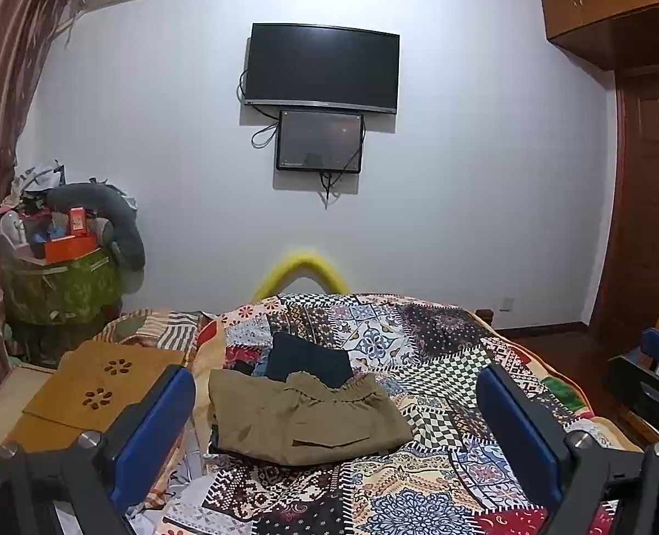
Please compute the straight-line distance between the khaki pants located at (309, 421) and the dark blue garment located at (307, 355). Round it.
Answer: 21 centimeters
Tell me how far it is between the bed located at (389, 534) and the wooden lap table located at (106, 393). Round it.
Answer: 65 centimeters
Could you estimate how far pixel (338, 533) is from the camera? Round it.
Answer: 29 centimeters
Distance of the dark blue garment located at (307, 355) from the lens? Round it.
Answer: 71 centimeters
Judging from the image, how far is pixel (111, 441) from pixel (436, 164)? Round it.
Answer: 179 centimeters
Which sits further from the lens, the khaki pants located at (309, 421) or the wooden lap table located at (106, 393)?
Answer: The wooden lap table
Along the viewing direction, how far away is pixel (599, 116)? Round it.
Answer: 166 centimeters
